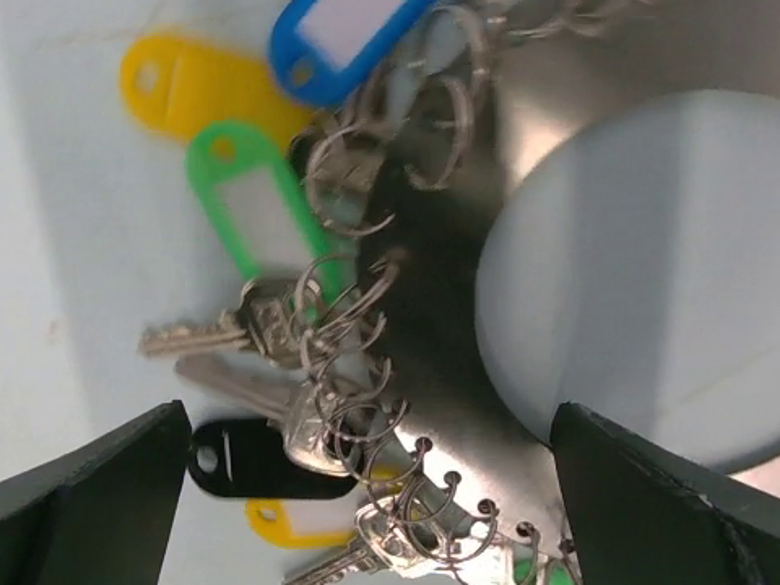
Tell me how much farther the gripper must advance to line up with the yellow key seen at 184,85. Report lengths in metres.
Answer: Approx. 0.068 m.
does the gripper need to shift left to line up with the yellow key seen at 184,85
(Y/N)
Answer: Y
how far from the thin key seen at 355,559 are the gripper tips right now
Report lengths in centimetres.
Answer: 5.9 cm.
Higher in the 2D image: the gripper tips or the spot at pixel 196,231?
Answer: The spot at pixel 196,231.
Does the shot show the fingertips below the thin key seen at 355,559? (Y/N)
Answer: N.
